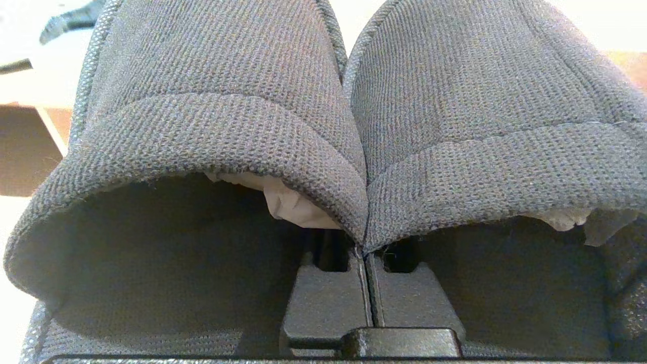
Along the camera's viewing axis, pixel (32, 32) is 744 mm out.
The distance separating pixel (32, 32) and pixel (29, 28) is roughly 11 mm.
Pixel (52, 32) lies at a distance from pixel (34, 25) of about 50 mm.
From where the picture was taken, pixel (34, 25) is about 743 mm away.
